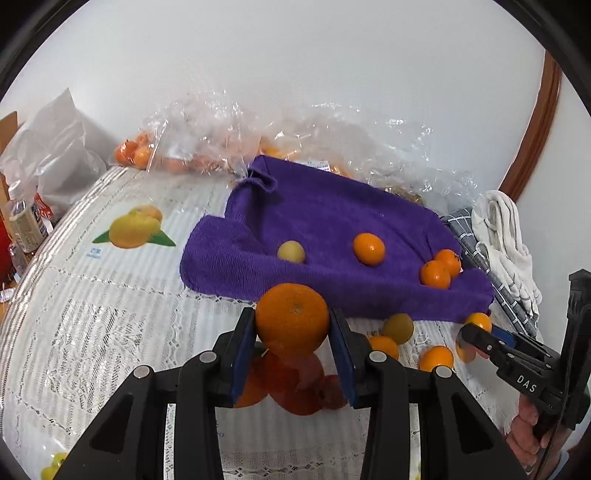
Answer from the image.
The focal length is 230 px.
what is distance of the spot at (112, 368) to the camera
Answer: It's about 10 centimeters away.
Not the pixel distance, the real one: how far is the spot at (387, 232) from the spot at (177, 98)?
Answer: The distance is about 42 centimeters.
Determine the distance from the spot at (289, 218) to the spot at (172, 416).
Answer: About 22 centimeters apart.
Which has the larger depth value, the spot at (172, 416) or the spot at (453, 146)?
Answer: That's the spot at (453, 146).
